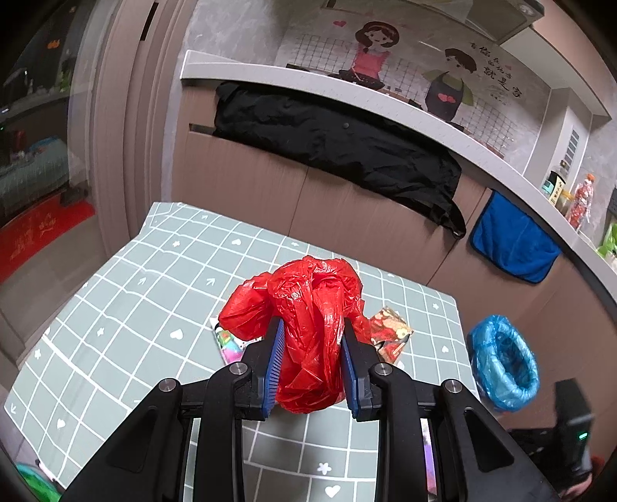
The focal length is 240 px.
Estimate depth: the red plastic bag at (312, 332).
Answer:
about 0.104 m
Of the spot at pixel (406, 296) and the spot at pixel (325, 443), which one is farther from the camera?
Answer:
the spot at pixel (406, 296)
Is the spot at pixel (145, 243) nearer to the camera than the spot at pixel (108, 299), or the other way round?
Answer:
the spot at pixel (108, 299)
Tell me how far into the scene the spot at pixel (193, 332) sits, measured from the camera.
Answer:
about 0.240 m
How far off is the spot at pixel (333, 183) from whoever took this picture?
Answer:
about 0.574 m
